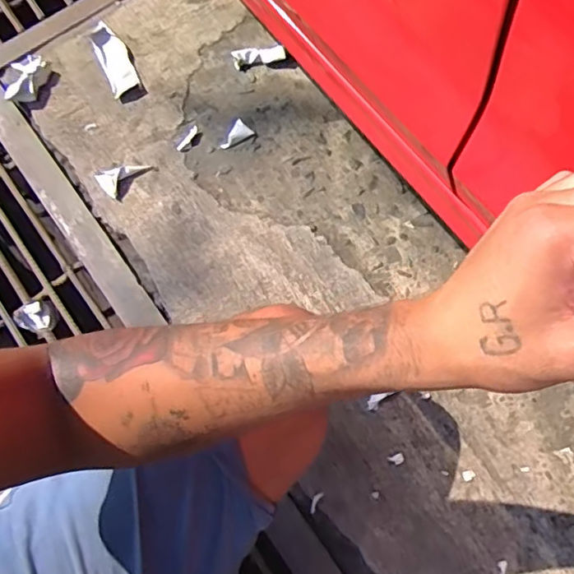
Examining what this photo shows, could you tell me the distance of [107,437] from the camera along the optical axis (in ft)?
1.031

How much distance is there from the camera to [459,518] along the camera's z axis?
0.634 m

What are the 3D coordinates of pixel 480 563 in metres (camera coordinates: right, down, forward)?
(0.214, 0.306, 0.620)

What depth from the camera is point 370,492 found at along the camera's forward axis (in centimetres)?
65.6

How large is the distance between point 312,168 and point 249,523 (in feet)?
1.561

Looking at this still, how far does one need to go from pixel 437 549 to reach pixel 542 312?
50.7cm

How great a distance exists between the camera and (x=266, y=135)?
30.83 inches

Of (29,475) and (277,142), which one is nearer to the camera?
(29,475)

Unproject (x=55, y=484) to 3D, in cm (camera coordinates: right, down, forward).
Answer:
(-17.5, 15.0, 42.4)

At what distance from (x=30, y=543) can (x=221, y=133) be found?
56.1 cm

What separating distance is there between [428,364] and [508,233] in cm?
6.9

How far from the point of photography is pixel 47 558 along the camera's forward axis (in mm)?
401

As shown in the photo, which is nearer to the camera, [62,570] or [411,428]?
[62,570]

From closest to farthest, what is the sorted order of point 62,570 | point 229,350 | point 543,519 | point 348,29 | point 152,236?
point 229,350 → point 62,570 → point 543,519 → point 152,236 → point 348,29

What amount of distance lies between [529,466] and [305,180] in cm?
44.9

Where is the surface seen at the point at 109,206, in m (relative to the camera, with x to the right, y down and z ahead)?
(-0.245, -0.111, 0.774)

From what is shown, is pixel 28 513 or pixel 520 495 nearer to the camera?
pixel 28 513

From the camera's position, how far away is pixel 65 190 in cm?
79.3

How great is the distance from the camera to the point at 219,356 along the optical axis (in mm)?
304

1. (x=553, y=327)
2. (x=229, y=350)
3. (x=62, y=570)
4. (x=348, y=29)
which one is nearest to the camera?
(x=553, y=327)

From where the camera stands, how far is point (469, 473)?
2.118ft

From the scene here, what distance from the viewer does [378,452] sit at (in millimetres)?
666

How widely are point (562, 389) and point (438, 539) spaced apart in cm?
23.8
